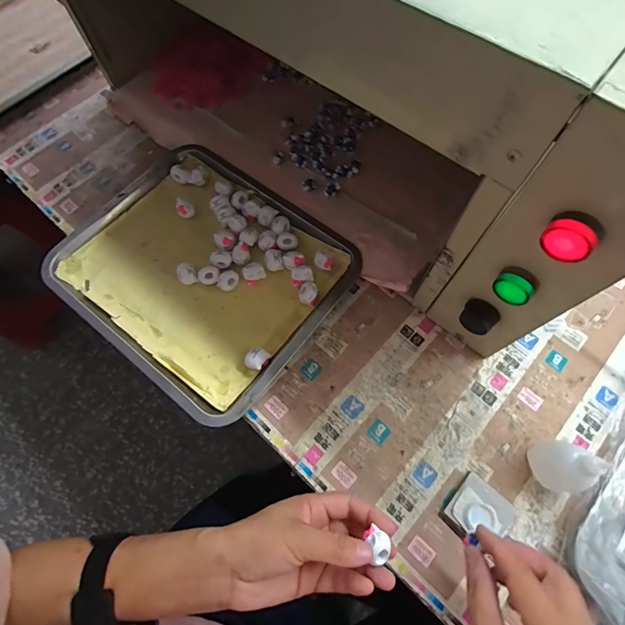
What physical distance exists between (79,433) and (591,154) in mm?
1279

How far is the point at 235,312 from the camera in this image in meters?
0.435

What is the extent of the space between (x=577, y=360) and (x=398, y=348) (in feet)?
0.641

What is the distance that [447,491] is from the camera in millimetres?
362

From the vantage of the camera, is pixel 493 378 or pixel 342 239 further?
pixel 342 239

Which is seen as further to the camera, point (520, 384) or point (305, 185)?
point (305, 185)

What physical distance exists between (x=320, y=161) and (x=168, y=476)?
3.117 ft

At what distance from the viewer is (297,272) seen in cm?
43.4

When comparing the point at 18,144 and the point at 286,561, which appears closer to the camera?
the point at 286,561

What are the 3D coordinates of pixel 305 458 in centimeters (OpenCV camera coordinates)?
(-0.7, 14.7, 37.4)

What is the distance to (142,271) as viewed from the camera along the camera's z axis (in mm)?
454

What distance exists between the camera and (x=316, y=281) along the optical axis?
1.444ft

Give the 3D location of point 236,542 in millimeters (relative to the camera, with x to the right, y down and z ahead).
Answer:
(-57, 173, 278)

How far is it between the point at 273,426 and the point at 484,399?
0.736 feet

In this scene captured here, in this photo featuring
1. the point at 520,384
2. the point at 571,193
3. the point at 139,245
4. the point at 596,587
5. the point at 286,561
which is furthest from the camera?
the point at 139,245

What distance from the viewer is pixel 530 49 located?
0.178 m

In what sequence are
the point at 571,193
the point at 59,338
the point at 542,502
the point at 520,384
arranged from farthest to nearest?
the point at 59,338
the point at 520,384
the point at 542,502
the point at 571,193

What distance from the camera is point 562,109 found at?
0.182m

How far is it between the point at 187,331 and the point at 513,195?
0.347m

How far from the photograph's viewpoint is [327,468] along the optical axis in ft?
1.214

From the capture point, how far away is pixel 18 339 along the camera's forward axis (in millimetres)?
1173

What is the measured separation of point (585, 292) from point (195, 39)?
2.031 ft

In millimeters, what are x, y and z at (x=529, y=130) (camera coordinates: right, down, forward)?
(117, -98, 200)
